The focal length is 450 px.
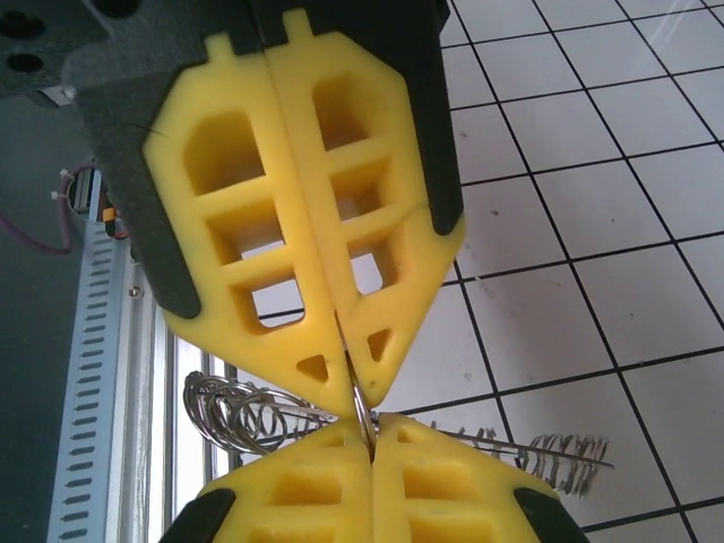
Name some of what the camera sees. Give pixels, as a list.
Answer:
- thin metal keyring (358, 398)

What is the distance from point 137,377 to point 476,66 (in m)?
0.475

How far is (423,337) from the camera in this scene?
36.8 cm

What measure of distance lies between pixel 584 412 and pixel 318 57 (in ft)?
1.162

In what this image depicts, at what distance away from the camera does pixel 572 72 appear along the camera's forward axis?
50.3cm

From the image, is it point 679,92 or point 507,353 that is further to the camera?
point 679,92

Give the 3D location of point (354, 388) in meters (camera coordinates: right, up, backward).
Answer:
(-0.001, -0.020, -0.079)

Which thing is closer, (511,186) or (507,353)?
(507,353)

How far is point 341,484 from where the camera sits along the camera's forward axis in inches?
2.60

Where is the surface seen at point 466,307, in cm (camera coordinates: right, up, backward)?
(8.9, -2.6, -37.9)

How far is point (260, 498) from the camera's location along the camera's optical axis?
2.46 inches

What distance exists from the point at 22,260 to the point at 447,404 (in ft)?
1.319

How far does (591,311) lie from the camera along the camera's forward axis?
1.228 feet

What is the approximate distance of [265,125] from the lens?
63mm

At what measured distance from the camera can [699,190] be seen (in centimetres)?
42.6

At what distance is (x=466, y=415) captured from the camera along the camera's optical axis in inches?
13.37

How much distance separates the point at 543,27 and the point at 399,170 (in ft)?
1.936

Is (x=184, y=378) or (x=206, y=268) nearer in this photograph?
(x=206, y=268)
